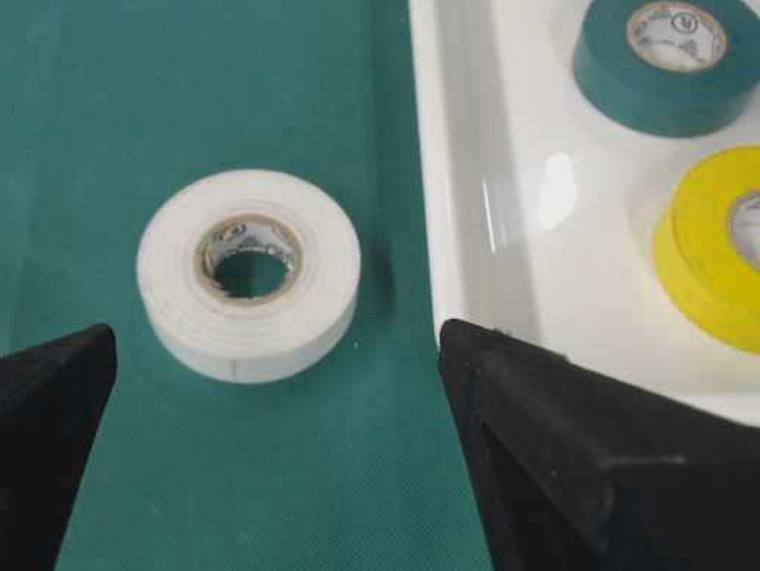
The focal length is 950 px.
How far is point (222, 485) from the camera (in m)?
0.297
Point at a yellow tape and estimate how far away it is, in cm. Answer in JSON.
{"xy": [709, 280], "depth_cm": 30.9}
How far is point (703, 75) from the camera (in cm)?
35.3
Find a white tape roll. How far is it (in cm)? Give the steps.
Position in the image: (259, 338)
Opposite edges: (137, 276), (358, 276)
Apparent size = 358 - 137 = 221 px
Actual size ≈ 7.3 cm
Depth = focal length * actual size / apparent size = 950 * 7.3 / 221 = 31.4 cm
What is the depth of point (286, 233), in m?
0.322
